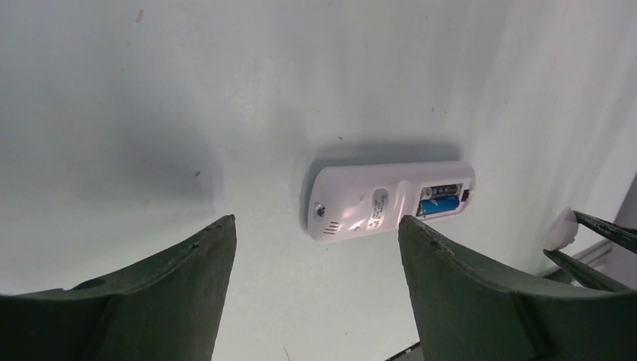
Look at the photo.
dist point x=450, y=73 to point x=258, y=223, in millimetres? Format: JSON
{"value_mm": 159}

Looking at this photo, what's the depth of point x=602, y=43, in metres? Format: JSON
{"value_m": 0.322}

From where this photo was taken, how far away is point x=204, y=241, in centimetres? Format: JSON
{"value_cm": 10.8}

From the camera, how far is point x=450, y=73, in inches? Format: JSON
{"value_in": 8.5}

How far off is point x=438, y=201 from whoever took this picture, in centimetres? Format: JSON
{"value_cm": 22.2}

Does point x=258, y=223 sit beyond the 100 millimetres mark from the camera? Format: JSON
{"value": true}

